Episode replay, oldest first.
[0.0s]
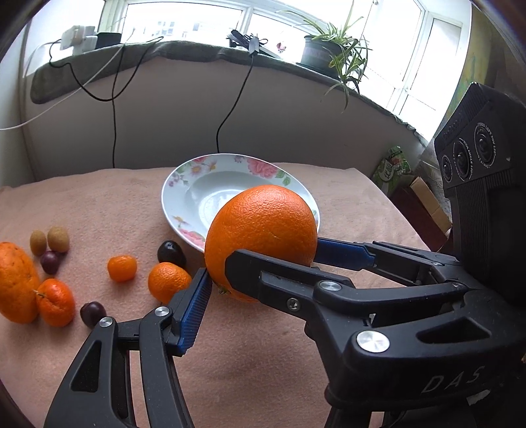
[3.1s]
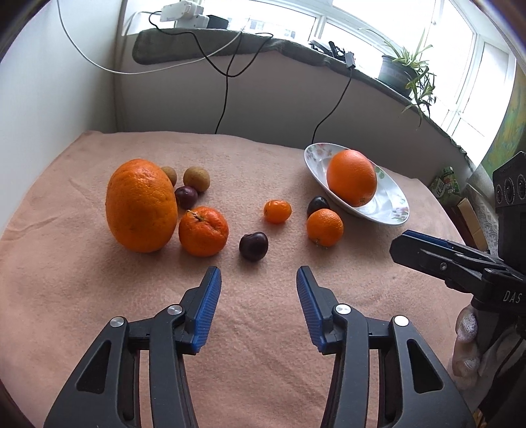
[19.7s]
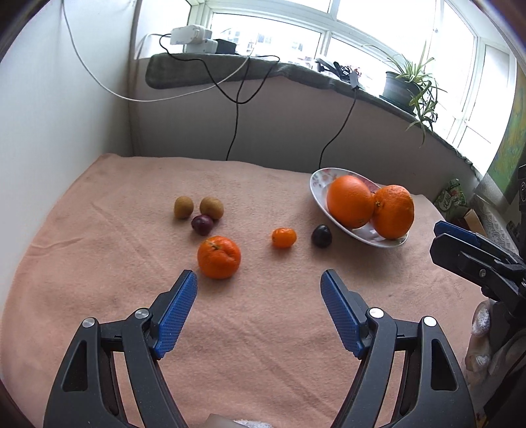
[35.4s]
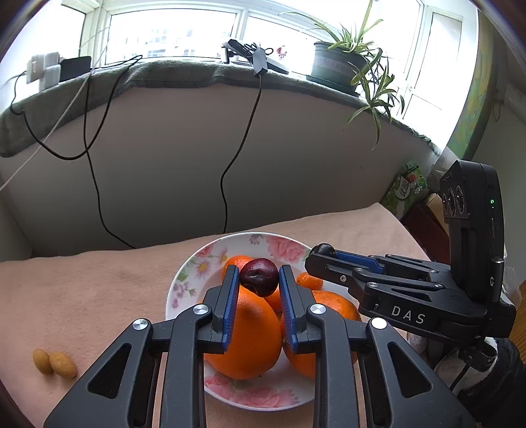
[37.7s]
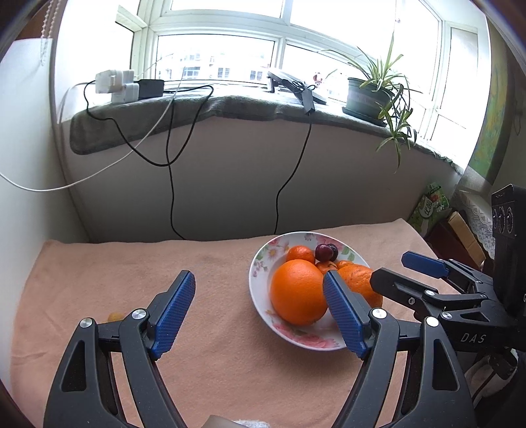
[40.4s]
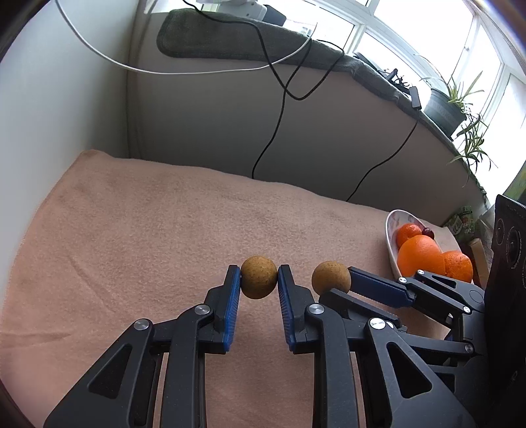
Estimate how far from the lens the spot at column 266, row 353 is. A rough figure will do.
~124 mm.

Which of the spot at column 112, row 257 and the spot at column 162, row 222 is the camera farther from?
The spot at column 162, row 222.

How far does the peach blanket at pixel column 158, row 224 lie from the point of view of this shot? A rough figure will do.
~161 mm.

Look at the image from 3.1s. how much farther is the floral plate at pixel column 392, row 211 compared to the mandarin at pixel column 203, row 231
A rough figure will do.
~98 mm.

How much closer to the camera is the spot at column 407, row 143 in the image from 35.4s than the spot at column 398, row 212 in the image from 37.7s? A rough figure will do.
144 mm.

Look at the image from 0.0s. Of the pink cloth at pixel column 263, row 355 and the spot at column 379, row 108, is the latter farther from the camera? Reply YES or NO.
YES.

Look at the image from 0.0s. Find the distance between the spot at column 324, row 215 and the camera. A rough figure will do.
~283 mm.

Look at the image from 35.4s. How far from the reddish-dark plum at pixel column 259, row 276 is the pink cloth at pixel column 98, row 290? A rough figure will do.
~181 mm.

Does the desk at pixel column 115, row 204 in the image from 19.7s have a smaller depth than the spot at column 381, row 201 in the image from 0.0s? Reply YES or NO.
YES.

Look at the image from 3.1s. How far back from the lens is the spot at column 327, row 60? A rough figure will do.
~326 mm.

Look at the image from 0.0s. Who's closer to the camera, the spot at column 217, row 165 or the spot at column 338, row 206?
The spot at column 217, row 165.

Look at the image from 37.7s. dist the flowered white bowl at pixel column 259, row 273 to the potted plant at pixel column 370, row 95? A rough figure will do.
~522 mm.

